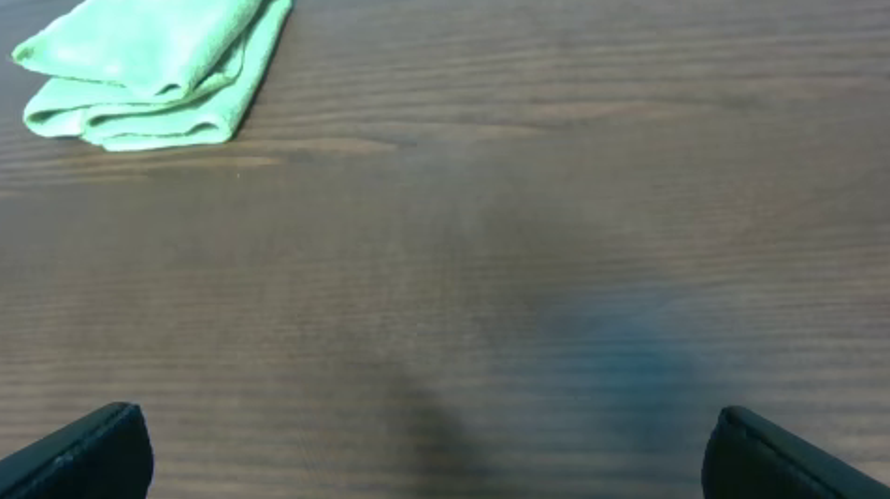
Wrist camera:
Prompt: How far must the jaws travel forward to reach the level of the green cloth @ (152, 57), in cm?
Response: approximately 29.0 cm

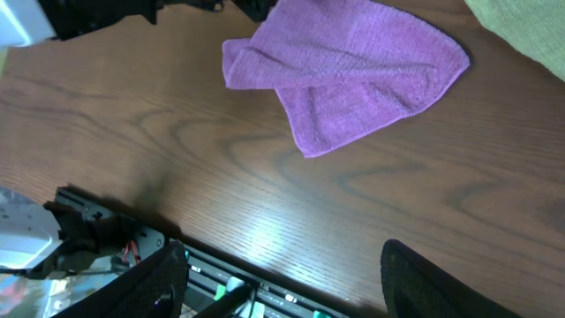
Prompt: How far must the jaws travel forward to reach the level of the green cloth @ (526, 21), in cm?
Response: approximately 27.6 cm

